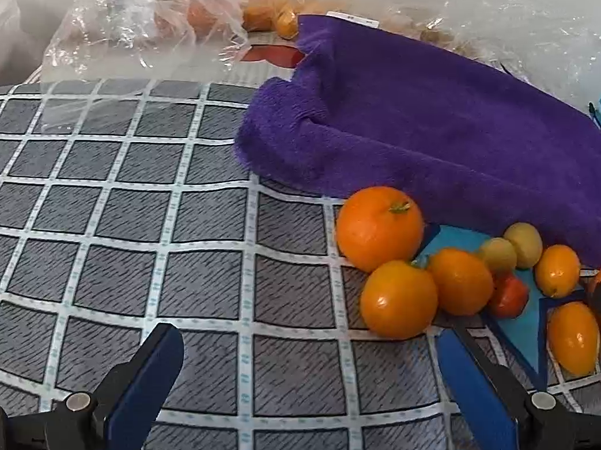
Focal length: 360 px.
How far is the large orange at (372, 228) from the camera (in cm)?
16.8
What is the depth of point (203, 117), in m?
0.220
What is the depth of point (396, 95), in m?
0.284
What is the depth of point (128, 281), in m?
0.146
